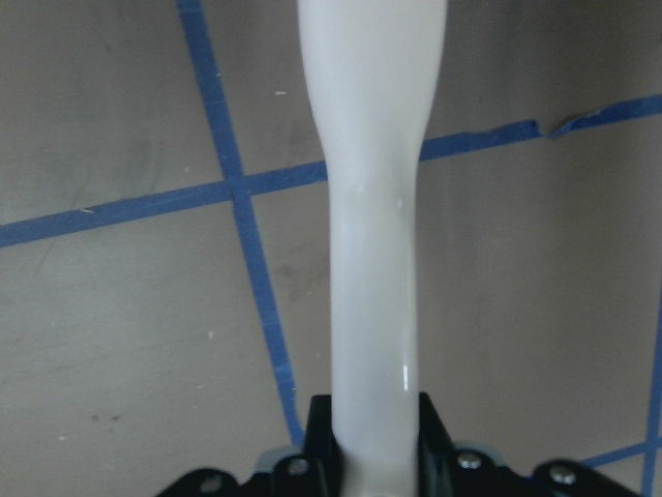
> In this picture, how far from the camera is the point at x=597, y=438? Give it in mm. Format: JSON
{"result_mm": 322}
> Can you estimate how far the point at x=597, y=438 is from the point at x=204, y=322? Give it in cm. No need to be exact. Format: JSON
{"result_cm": 27}
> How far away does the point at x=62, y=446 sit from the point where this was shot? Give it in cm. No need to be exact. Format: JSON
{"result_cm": 26}
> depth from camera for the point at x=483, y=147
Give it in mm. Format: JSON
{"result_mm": 237}
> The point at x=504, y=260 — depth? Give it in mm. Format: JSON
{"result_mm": 262}
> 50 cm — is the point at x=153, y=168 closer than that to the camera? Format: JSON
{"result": true}
